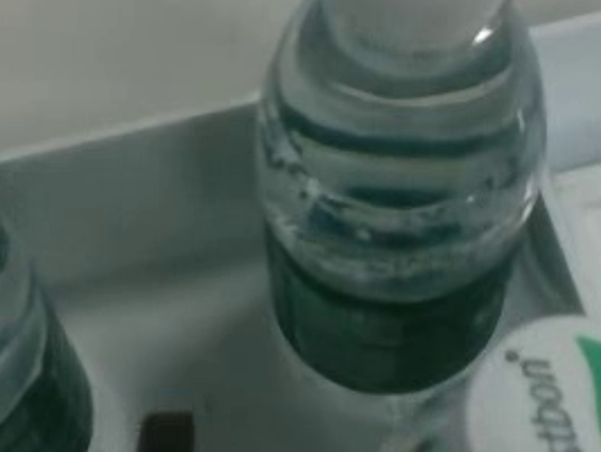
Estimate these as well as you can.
What's the distance to the spot at pixel 294,229 from the camera position?
(a) 0.283 m (b) 0.176 m
-> a
So how far away from us is the spot at pixel 91,157 in this picture?
(a) 0.657 m (b) 0.337 m
-> b
which is nearer, the spot at pixel 242,48 or the spot at pixel 39,186
(a) the spot at pixel 39,186 (b) the spot at pixel 242,48
-> a
What's the 3D distance the spot at pixel 39,186 to the spot at pixel 294,229?
(a) 0.156 m (b) 0.088 m
-> b
the depth at the spot at pixel 222,326?
(a) 0.392 m (b) 0.809 m
-> a
What's the range from the camera to the spot at pixel 116,215?
(a) 0.255 m (b) 0.364 m (c) 0.178 m (d) 0.125 m
-> b
